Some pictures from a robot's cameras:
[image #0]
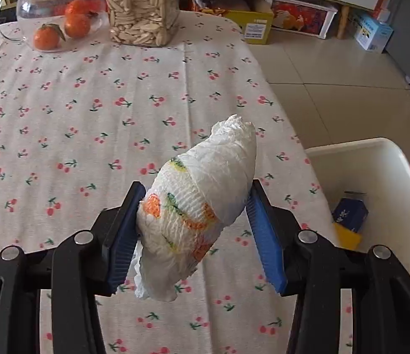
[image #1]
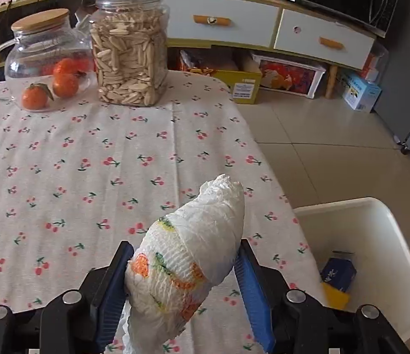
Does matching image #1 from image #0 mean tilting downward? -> no
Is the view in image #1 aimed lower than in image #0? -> no
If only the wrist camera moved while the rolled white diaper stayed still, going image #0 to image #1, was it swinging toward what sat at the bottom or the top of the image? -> the top
